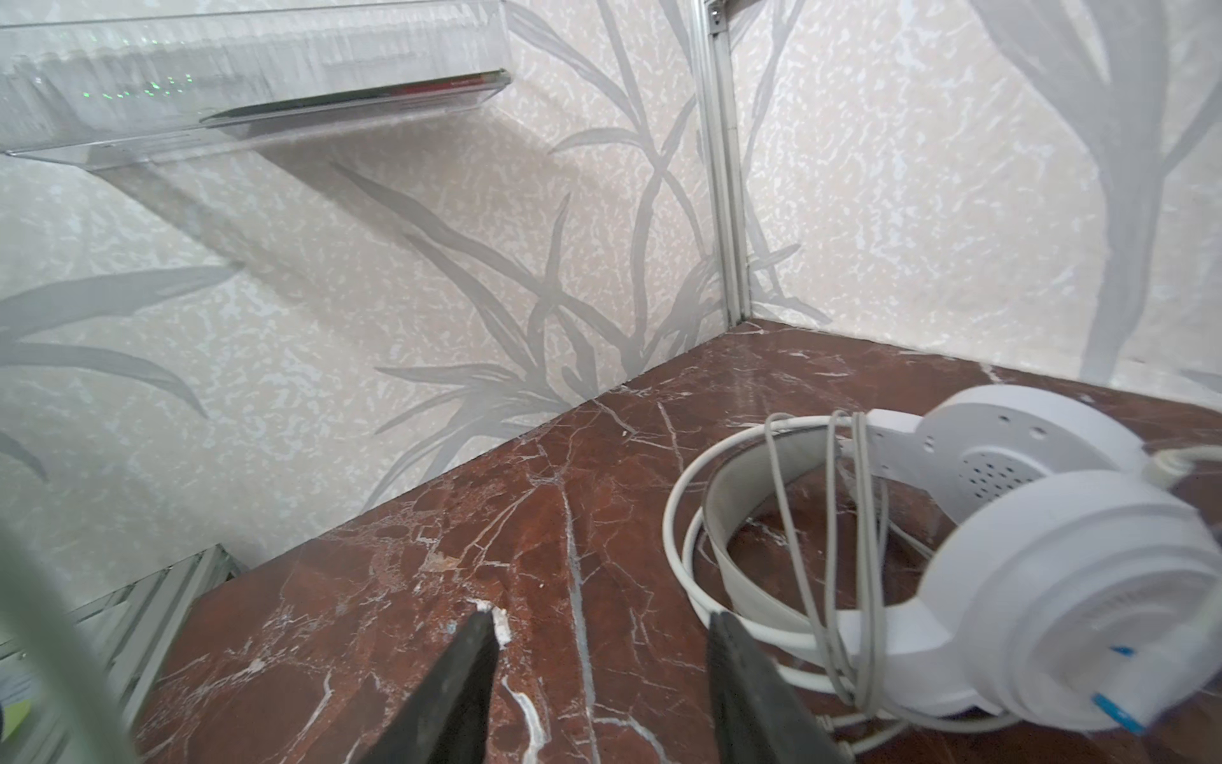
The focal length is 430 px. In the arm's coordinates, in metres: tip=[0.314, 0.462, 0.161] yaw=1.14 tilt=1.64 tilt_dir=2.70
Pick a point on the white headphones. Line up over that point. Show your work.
White headphones: at (1032, 568)
Spot straight below the gripper: below the picture
Error right in the picture ≈ 0.137 m
Error up in the picture ≈ 0.041 m
Picture right, in the arm's axes = (cos(yaw), sin(yaw)) = (cos(1.14), sin(1.14)) = (0.418, 0.909)
Picture up, in the arm's axes = (-sin(yaw), cos(yaw)) = (-0.909, 0.418)
Move = error right × picture right + error up × picture up = 0.137 × (0.418, 0.909) + 0.041 × (-0.909, 0.418) = (0.020, 0.142) m
Goal = tip + move = (0.314, 0.462) + (0.020, 0.142) = (0.334, 0.604) m
Distance to move = √(0.020² + 0.142²) = 0.143 m
Lined up already (within 0.02 m)? 0.143 ≥ 0.02, so no
